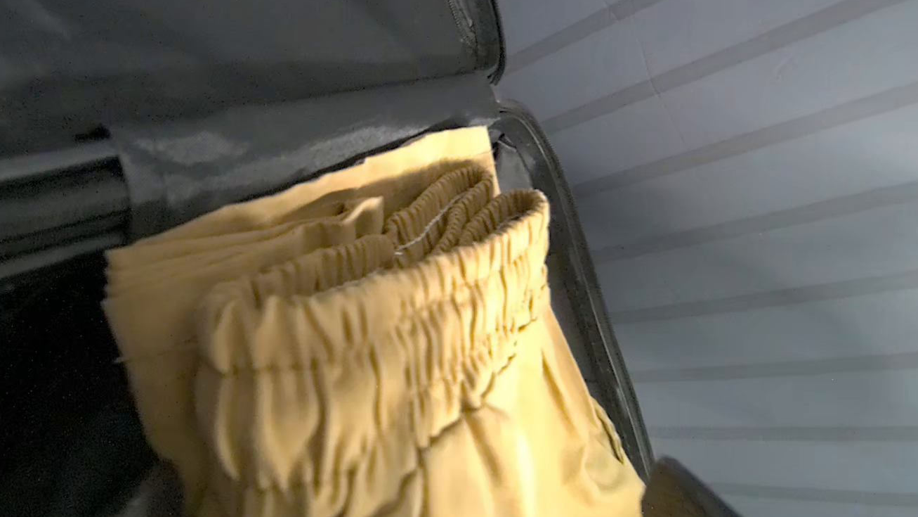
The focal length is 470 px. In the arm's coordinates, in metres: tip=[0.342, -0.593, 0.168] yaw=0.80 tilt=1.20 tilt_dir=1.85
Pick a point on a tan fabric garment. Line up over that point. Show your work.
Tan fabric garment: at (379, 428)
Spot straight below the gripper: (406, 490)
Gap right in the picture: about -0.010 m
Gap up in the picture: about 0.010 m
Picture right, in the arm's axes = (cos(yaw), sin(yaw)) = (cos(0.80), sin(0.80)) = (0.697, 0.717)
Picture up, in the arm's axes = (-sin(yaw), cos(yaw)) = (-0.717, 0.697)
Move = gap right * picture right + gap up * picture up = -0.010 * (0.697, 0.717) + 0.010 * (-0.717, 0.697) = (-0.014, 0.000) m
Goal = tip + move = (0.342, -0.593) + (-0.014, 0.000) = (0.328, -0.593) m
Distance to move = sqrt((-0.014)^2 + 0.000^2) = 0.014 m
Lined up to begin with (within 0.02 m)? 0.014 < 0.02, so yes
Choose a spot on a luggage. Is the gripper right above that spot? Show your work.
Luggage: at (89, 15)
Spot straight below the gripper: (406, 490)
Gap right in the picture: about -0.067 m
Gap up in the picture: about 0.096 m
Picture right, in the arm's axes = (cos(yaw), sin(yaw)) = (cos(0.80), sin(0.80)) = (0.697, 0.717)
Picture up, in the arm's axes = (-sin(yaw), cos(yaw)) = (-0.717, 0.697)
Move = gap right * picture right + gap up * picture up = -0.067 * (0.697, 0.717) + 0.096 * (-0.717, 0.697) = (-0.116, 0.019) m
Goal = tip + move = (0.342, -0.593) + (-0.116, 0.019) = (0.226, -0.574) m
Distance to move = sqrt((-0.116)^2 + 0.019^2) = 0.118 m
Lined up (within 0.02 m)? 0.118 >= 0.02, so no
